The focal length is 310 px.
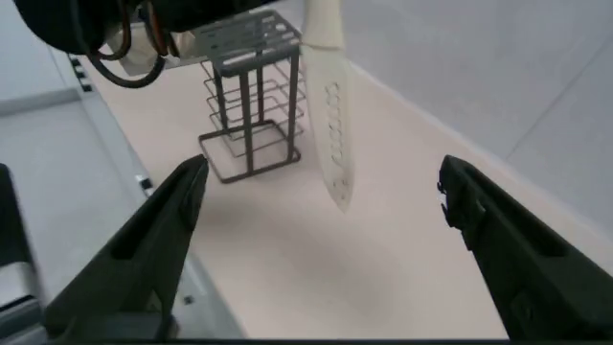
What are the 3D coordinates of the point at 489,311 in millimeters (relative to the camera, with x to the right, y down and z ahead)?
(223, 167, 373)

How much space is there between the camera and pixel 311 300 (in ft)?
1.173

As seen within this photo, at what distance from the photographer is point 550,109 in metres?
0.489

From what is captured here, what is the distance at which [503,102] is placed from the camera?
0.547 meters

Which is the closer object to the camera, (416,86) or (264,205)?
(264,205)

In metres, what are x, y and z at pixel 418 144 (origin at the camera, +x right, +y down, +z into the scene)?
(0.206, -0.052, 0.568)

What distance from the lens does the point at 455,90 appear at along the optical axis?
0.618 metres

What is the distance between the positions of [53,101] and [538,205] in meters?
2.002

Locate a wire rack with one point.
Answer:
[248, 114]

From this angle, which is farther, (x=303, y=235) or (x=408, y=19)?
(x=408, y=19)

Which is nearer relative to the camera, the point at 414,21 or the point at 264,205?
the point at 264,205

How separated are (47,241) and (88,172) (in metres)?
0.316

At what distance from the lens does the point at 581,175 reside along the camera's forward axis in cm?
49.2

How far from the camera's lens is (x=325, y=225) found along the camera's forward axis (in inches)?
16.79

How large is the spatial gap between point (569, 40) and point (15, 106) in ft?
6.812

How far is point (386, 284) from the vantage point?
1.248ft

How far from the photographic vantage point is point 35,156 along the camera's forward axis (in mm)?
1388

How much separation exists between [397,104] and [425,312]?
1.374 ft
